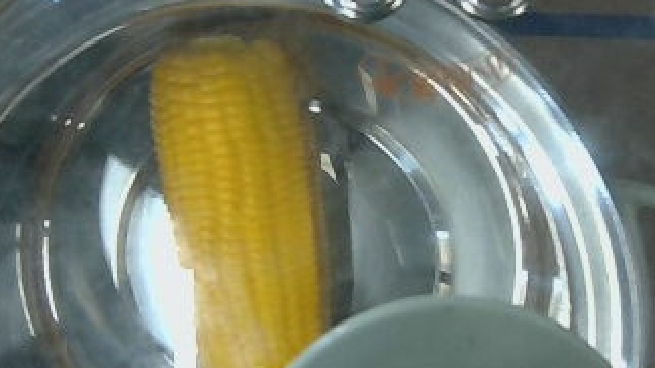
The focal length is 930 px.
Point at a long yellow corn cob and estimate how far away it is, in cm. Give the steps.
Location: (233, 140)
Edge pixels: (183, 255), (319, 226)
Size in the image = sqrt((319 - 183)**2 + (255 - 226)**2) = 139 px
Physical size ~ 4.1 cm
Depth = focal length * physical size / size in the image = 930 * 4.1 / 139 = 27.4 cm
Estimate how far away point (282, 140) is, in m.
0.26
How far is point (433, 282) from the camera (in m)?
0.30
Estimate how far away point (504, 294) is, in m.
0.30
